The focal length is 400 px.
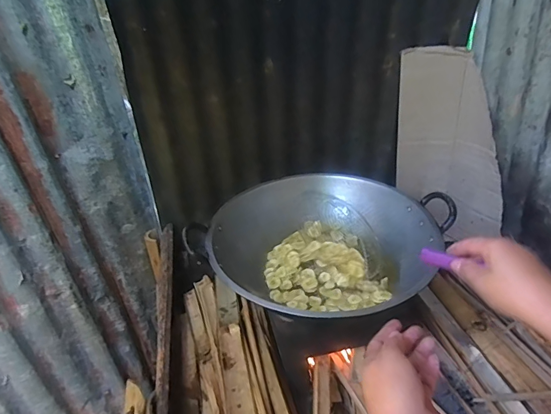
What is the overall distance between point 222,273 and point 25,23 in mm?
576

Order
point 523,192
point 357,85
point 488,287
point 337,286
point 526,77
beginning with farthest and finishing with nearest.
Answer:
point 357,85
point 523,192
point 526,77
point 337,286
point 488,287

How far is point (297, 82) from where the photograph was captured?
976 mm

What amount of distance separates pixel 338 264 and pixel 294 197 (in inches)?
8.05

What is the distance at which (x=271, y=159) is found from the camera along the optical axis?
3.509 feet

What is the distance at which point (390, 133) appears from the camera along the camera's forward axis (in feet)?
3.477

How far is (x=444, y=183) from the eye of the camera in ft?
3.599

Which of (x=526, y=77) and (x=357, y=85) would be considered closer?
(x=526, y=77)

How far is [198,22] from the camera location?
2.774ft

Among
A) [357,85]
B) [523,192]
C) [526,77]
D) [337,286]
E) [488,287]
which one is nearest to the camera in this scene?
[488,287]

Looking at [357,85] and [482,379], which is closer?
[482,379]

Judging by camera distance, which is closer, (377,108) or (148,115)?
(148,115)

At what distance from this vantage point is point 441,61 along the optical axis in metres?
0.951

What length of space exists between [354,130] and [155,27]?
539mm

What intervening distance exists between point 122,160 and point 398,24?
0.712 m

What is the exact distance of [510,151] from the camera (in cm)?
89.9

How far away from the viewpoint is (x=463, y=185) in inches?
41.41

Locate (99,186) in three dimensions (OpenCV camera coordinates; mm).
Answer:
(-398, -47, 907)

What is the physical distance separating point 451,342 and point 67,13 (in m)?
0.975

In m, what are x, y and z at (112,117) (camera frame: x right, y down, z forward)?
(-0.362, -0.197, 0.886)

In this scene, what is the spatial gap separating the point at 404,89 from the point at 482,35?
0.648 ft

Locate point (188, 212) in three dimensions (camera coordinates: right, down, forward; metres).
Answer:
(-0.240, 0.016, 1.095)

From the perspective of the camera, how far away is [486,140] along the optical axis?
3.158 ft
